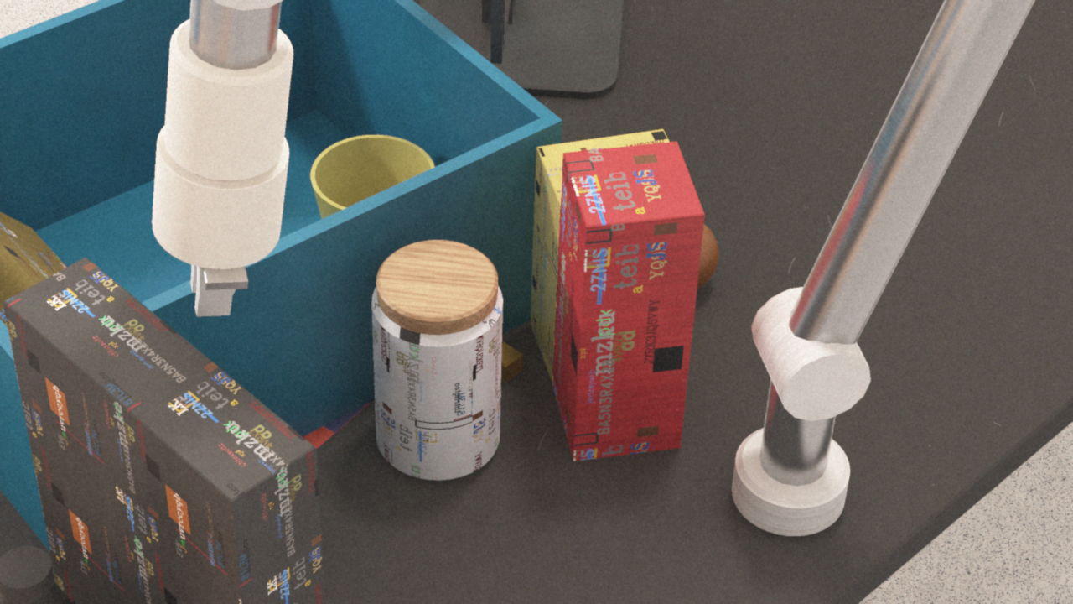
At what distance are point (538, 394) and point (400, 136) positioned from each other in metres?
0.248

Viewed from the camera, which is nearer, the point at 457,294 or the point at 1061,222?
the point at 457,294

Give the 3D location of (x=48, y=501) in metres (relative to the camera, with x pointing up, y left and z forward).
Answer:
(-0.116, 0.284, 1.260)

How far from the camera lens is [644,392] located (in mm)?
1414

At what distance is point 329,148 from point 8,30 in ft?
5.124

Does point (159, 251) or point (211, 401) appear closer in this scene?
point (211, 401)

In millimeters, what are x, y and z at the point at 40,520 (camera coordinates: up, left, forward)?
(-137, 312, 1363)

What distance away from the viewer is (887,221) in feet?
4.095

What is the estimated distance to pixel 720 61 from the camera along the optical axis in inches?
70.10

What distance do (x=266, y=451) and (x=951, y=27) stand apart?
435mm

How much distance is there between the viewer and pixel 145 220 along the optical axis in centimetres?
161.1

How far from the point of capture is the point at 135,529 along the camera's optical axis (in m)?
1.177

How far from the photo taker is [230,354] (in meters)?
1.363

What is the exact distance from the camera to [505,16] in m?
1.541

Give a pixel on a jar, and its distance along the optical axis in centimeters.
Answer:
[438, 359], 134.8 centimeters

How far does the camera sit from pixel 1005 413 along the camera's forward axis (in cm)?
149.1

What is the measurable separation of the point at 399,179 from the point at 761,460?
0.359 m

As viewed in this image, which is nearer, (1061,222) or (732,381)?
(732,381)
